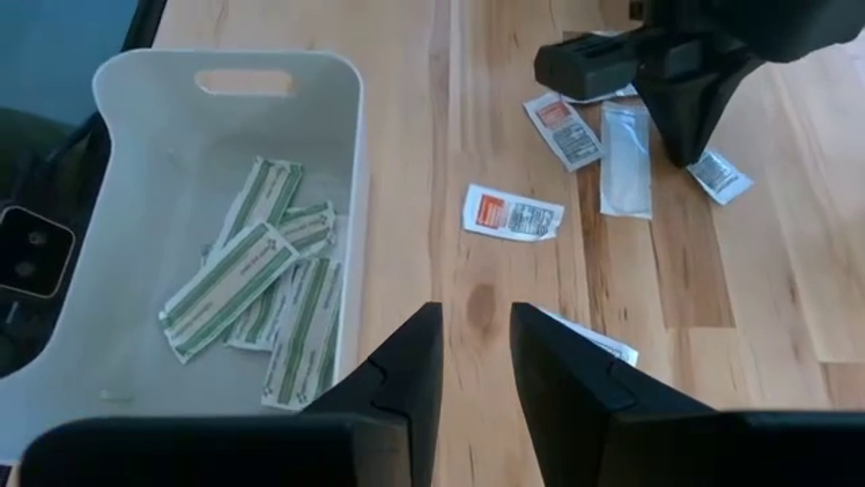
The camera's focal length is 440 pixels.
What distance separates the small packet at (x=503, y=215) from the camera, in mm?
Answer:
285
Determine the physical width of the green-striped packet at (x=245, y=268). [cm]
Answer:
3.6
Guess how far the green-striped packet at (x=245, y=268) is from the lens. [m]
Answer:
0.257
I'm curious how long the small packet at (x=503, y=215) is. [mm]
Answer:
62
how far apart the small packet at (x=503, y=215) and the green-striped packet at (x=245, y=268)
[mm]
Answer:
162
